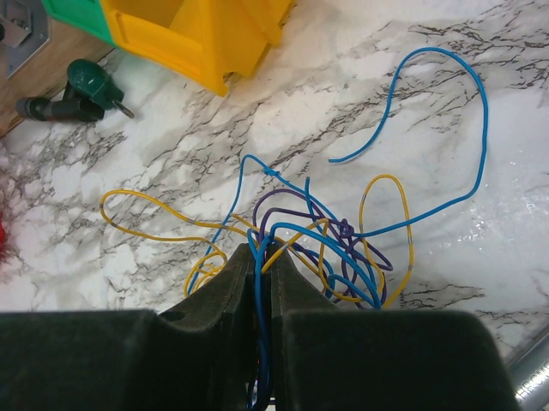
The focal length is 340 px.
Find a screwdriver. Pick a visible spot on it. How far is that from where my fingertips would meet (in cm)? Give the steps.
Where the fingertips would meet: at (262, 251), depth ≈ 14.9 cm
Screwdriver: at (90, 80), depth ≈ 31.3 cm
Forward = object depth − fingertip depth = 31.3 − 14.9 = 16.4 cm
Right of the fingertips ≈ -16.9 cm
Down from the fingertips ≈ -13.9 cm
Distance = √(forward² + right² + down²) = √(16.4² + (-16.9)² + (-13.9)²) = 27.3 cm
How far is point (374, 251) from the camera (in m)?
0.190
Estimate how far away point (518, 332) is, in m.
0.154
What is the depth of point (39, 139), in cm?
39.9
